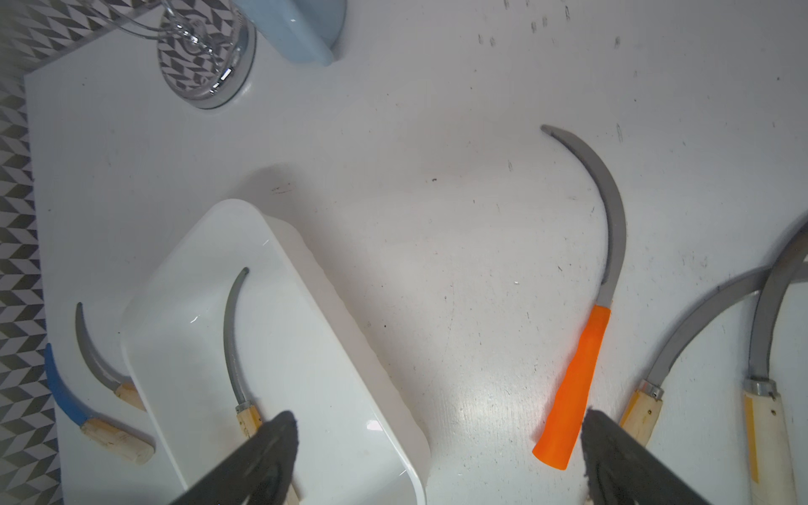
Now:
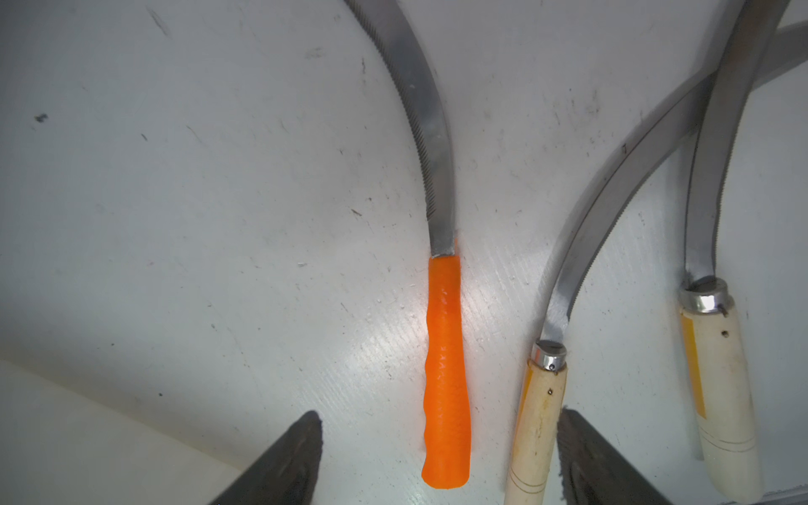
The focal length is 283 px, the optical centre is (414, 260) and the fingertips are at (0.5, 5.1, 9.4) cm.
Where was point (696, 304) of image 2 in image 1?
[754, 388]
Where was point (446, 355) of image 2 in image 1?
[582, 367]
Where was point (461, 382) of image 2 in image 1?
[586, 389]
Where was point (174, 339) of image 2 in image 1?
[417, 296]
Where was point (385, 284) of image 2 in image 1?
[558, 311]
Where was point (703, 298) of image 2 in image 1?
[759, 385]
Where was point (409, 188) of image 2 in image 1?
[593, 267]
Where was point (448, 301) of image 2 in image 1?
[595, 334]
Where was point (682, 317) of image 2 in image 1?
[744, 398]
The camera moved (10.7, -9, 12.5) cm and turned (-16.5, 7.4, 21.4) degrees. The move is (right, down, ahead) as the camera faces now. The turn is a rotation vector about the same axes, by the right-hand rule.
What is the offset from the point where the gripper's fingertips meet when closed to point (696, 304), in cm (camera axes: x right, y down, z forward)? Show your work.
Match in image 1: (754, 388)
Lens distortion: small, but non-square pixels can throw off triangulation
Estimated depth ≈ 13.0 cm
Right of the camera = (x − centre x) × depth / focal length = (696 − 414) × 13.0 / 283 = 13.0 cm
Down from the camera = (y − centre y) × depth / focal length = (304 − 260) × 13.0 / 283 = 2.0 cm
Offset = (right, down, depth) − fingertips = (13.0, 2.0, 13.0) − (0.5, 5.1, 9.4) = (12.5, -3.1, 3.6) cm
Is that point where the fingertips would close? no
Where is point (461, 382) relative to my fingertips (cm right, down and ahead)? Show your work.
Match in image 1: (586, 389)
Lens distortion: small
With the camera's turn undone = (586, 389) rotated by (16.5, -7.4, -21.4) degrees = (549, 241)
Parallax in y = 241 − 382 = -141 px
Pixels from centre = 241 − 260 = -19 px
Depth = (focal length × move down − pixels from centre × move ahead) / parallax = (283 × (-9) − (-19) × 12.5) / (-141) = (-2547 − (-237.5)) / (-141) = -2309.5 / (-141) = 16.4 cm
Right of the camera ≈ 2.7 cm
Down from the camera ≈ 6.6 cm
Offset = (right, down, depth) − fingertips = (2.7, 6.6, 16.4) − (0.5, 5.1, 9.4) = (2.2, 1.5, 7.0) cm
Is that point where the fingertips would close? no
